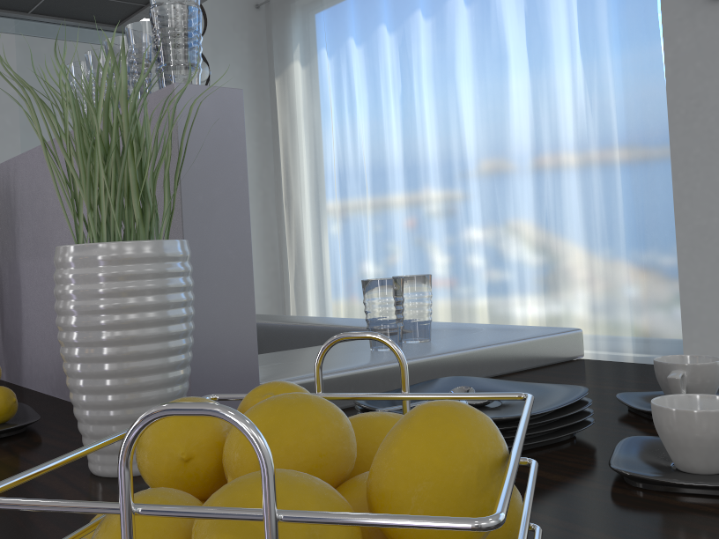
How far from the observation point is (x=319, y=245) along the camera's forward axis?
5.60 m

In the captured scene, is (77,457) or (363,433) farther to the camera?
(363,433)

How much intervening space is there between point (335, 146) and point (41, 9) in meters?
2.76

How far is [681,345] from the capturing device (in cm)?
362

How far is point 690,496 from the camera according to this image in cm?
67

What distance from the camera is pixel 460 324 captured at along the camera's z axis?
1.68 meters

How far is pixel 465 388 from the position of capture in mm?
975

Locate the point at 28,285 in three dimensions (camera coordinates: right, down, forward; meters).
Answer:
(-0.62, 0.03, 1.45)

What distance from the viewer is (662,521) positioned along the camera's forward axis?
0.62 m

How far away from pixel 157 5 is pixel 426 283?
650 mm

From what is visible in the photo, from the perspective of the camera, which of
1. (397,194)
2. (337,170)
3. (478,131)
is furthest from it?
(337,170)

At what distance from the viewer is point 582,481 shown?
73 centimetres

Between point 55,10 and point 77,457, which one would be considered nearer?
point 77,457

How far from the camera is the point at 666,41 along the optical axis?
3.47 metres

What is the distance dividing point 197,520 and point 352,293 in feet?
16.7

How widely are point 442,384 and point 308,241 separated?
15.7 ft

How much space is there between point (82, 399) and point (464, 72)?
3980 millimetres

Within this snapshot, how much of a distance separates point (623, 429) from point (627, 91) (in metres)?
3.10

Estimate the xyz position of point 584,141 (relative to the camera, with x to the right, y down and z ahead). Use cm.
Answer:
(111, -63, 388)

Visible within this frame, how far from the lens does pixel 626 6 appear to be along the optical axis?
3655mm

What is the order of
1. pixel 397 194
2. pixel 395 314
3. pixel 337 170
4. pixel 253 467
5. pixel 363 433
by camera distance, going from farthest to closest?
pixel 337 170, pixel 397 194, pixel 395 314, pixel 363 433, pixel 253 467

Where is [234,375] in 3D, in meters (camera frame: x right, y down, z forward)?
(-0.16, 0.14, 1.01)

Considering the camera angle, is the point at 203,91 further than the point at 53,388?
No
